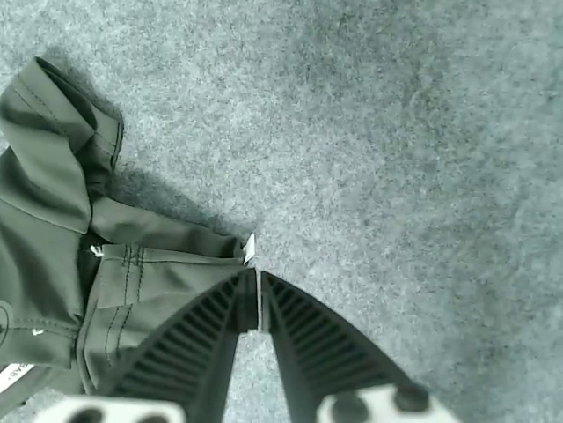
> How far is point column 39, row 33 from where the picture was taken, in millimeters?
Approx. 214 mm
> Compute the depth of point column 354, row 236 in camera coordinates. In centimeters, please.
Approx. 22.8 cm
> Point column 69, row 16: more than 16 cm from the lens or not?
Yes
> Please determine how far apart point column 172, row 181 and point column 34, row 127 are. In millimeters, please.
Approx. 73 mm
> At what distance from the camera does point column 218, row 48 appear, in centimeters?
Approx. 21.0 cm
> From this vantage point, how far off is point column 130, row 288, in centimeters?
Approx. 19.7 cm
